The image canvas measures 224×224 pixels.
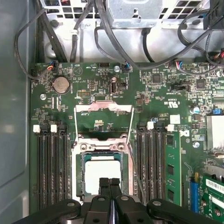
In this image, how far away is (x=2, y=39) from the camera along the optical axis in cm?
16.6

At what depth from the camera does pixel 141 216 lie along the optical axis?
0.091m

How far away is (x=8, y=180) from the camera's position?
17.2cm

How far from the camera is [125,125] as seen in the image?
0.238 m

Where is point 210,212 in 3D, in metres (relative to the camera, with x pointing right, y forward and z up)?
(0.107, 0.207, -0.110)

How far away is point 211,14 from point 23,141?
0.811 ft

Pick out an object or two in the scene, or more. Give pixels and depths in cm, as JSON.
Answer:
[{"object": "socket", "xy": [78, 173], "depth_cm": 22.7}]

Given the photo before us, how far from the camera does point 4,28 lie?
0.170 metres

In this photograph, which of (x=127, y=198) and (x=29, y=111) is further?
(x=29, y=111)

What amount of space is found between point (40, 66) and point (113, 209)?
19.3 cm

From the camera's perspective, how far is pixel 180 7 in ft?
0.772

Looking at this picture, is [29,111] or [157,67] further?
[157,67]

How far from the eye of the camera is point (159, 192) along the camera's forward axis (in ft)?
0.765

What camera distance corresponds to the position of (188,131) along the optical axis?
244 millimetres

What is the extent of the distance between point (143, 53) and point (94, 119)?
11.3 cm

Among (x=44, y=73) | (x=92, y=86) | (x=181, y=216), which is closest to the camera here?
(x=181, y=216)

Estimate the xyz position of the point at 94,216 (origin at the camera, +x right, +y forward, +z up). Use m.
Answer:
(-0.008, 0.088, -0.051)

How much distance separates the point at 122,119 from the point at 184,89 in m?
0.088
